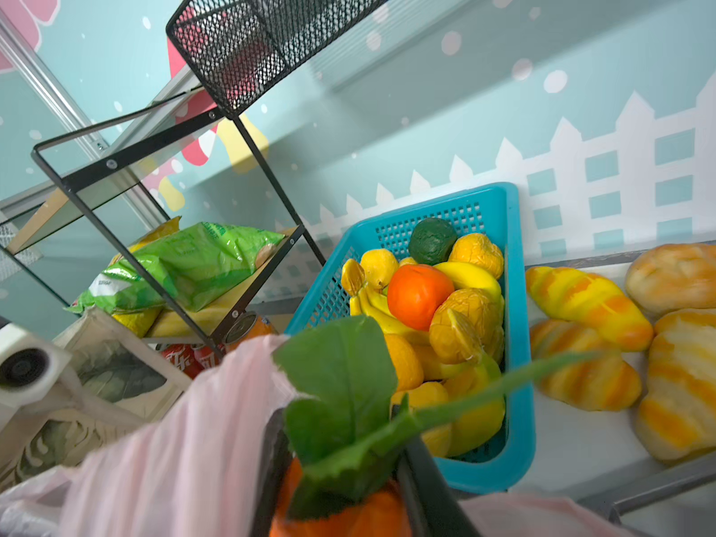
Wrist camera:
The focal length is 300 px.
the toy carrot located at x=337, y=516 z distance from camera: 0.07 m
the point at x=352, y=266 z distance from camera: 0.37 m
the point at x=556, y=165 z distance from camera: 0.38 m
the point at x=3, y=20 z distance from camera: 0.51 m
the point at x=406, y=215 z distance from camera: 0.48 m
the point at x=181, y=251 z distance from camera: 0.31 m
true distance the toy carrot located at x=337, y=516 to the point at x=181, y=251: 0.32 m
